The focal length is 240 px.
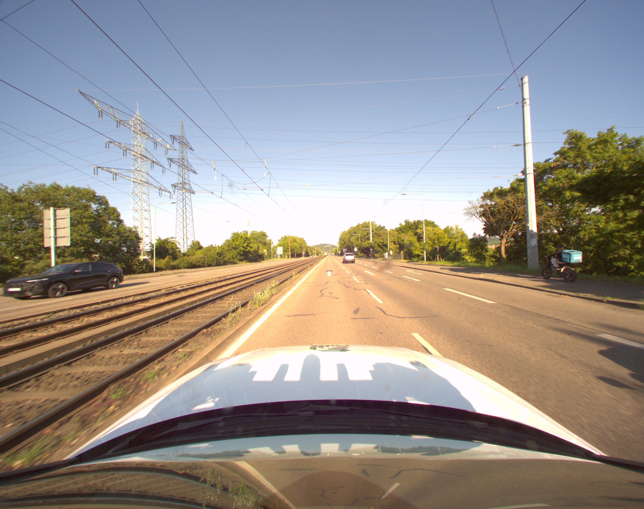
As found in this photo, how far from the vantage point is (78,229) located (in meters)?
24.7

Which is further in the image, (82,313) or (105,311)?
(105,311)

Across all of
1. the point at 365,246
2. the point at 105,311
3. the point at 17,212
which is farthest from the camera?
the point at 365,246

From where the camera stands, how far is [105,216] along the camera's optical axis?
106 feet

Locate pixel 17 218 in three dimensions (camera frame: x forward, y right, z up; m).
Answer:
(21.49, -27.60, 3.02)

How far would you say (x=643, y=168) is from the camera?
306 inches

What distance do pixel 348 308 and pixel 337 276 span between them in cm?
937

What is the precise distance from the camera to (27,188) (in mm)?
23724

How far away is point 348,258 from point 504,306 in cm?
3147

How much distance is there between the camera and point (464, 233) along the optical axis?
7371 centimetres

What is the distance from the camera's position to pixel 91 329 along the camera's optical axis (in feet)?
17.1

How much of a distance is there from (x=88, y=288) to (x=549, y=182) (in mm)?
27097

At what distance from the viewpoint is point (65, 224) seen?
1950 cm

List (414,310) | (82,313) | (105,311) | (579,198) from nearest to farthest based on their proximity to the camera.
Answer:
(414,310)
(82,313)
(105,311)
(579,198)

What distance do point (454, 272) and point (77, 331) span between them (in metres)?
18.0

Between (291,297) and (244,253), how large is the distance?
60595 mm

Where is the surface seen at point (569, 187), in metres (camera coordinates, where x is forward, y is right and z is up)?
(10.37, 10.47, 2.77)

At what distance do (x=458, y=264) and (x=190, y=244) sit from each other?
69473mm

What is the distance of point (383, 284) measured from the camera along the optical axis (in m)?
11.6

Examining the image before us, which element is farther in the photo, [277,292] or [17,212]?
[17,212]

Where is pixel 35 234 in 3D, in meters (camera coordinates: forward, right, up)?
(21.42, -25.90, 1.66)

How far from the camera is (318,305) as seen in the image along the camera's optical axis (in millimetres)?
7265

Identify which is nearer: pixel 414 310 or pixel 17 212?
pixel 414 310
